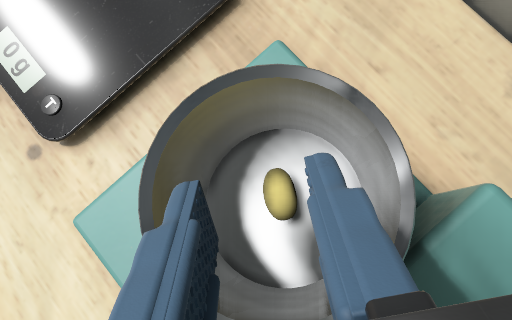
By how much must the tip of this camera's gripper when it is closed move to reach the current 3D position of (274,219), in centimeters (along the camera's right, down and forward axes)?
(1.1, 2.4, 10.9)

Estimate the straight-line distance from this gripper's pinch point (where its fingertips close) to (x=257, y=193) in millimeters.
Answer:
113

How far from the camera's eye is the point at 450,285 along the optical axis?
0.171 m

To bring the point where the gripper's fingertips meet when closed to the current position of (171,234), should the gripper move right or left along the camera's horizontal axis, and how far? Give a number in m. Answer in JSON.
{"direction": "left", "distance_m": 0.026}

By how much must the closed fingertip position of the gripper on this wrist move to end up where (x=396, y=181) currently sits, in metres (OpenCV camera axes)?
(0.057, -0.006, 0.014)

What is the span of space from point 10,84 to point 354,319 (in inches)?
14.00

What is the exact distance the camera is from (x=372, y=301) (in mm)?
77

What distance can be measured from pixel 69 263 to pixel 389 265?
0.306 meters

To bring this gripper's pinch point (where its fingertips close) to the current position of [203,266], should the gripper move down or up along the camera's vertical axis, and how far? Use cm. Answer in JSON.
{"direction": "down", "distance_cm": 1.9}

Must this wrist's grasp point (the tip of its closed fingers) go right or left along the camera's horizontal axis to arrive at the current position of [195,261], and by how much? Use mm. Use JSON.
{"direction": "left", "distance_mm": 19}

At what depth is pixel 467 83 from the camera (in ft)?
1.024

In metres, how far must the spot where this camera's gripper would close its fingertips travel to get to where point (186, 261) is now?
0.052

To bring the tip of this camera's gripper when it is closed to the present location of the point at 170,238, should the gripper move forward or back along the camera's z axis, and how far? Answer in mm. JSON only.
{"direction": "back", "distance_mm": 38}

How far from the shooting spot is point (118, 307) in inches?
3.69

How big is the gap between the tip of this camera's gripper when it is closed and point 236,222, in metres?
0.116

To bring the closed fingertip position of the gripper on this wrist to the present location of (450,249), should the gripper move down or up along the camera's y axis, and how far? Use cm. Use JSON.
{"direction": "down", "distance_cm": 2.4}

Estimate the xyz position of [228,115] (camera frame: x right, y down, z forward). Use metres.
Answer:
(-0.015, -0.024, 0.212)

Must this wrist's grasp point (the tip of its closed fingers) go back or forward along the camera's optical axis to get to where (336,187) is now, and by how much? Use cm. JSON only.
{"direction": "back", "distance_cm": 3.3}

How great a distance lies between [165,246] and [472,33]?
31.1 cm

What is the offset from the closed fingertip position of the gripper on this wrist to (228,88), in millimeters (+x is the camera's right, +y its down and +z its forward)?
(-14, -47, 26)
